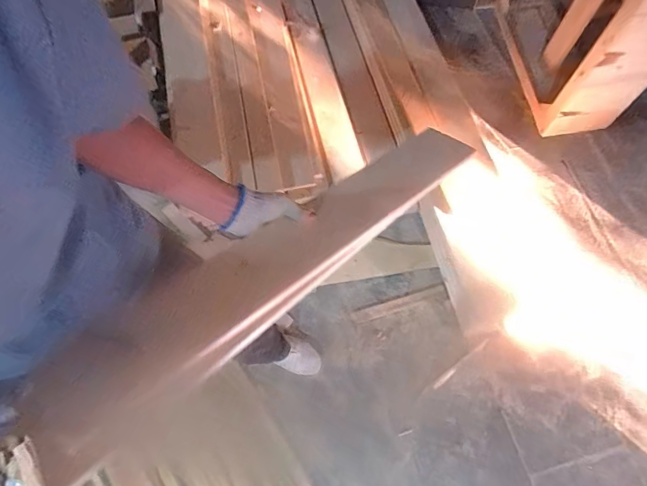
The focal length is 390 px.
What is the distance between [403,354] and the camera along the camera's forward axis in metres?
1.258

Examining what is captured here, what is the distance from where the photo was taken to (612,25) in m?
1.142

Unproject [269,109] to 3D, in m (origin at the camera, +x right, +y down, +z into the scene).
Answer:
(-0.205, -0.507, 1.487)

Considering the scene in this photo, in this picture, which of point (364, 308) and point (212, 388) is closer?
point (212, 388)

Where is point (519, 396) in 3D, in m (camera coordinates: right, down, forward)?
(0.596, 0.468, 1.189)

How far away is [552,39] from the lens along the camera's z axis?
171.3 centimetres

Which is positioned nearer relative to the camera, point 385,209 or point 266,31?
point 385,209

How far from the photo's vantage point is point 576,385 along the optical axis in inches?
47.09

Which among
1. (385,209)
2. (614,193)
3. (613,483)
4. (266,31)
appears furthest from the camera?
(266,31)

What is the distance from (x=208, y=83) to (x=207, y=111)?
0.477 ft

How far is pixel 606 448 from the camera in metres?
1.128

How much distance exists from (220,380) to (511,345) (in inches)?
36.03

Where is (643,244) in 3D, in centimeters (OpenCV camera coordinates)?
(109.5, 0.6, 134.0)

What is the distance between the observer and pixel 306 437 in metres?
1.175

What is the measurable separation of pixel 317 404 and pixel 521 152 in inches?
47.53

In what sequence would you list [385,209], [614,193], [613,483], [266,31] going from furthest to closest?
[266,31] → [614,193] → [613,483] → [385,209]

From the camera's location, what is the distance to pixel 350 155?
59.90 inches

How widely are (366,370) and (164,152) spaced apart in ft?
3.192

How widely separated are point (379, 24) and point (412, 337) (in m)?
1.295

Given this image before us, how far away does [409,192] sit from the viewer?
0.685 metres

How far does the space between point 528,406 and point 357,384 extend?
51.3 cm

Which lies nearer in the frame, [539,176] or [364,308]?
[364,308]

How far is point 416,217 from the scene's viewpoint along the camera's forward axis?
4.828 ft
